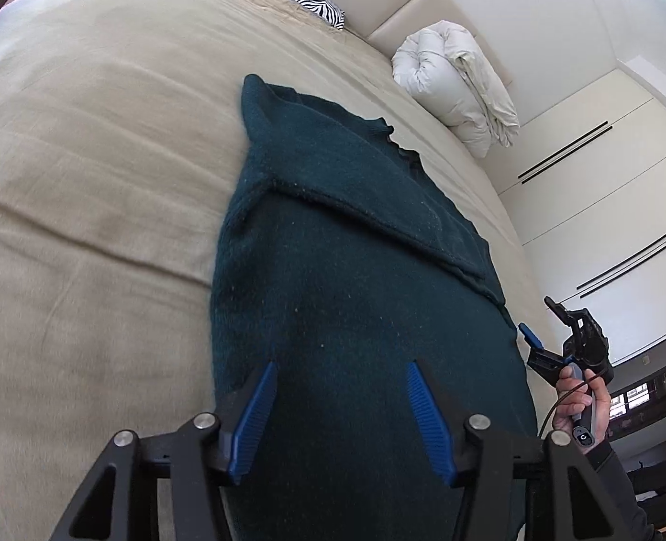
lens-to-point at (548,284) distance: 1530 mm
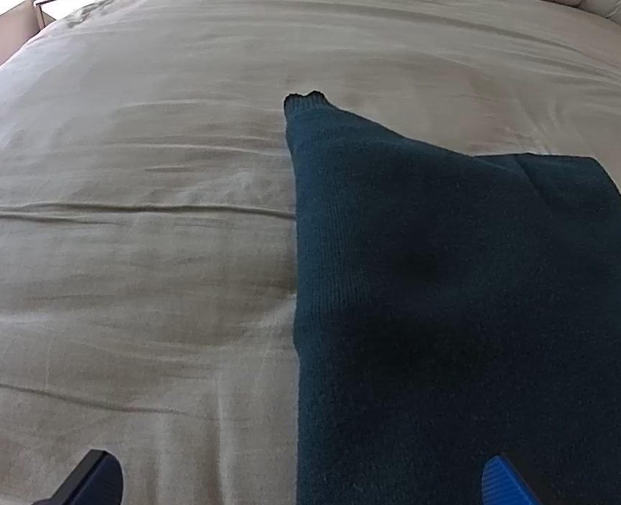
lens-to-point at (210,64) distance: 498 mm
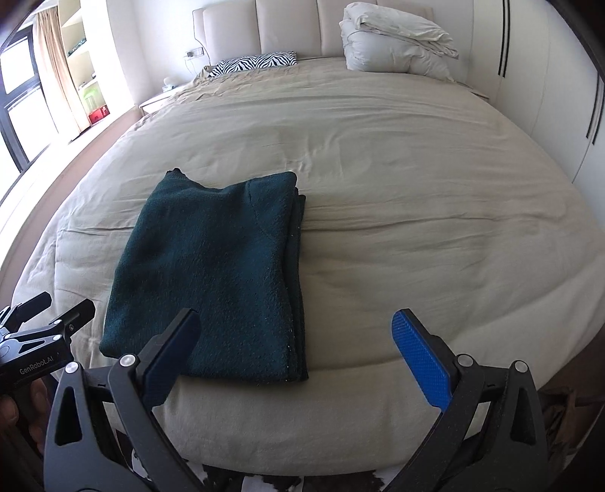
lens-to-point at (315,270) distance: 271 mm
